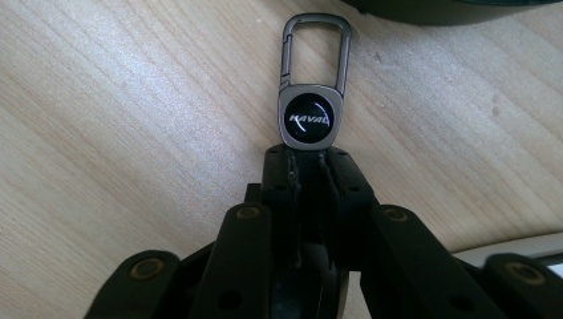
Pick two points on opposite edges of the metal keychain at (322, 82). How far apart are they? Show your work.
True span ~ 2.2 cm
Endpoints: (280, 78), (345, 85)
Apparent span = sqrt((345 - 280)**2 + (85 - 78)**2) = 65 px
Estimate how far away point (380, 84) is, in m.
0.10
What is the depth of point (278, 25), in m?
0.10
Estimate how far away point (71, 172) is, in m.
0.11
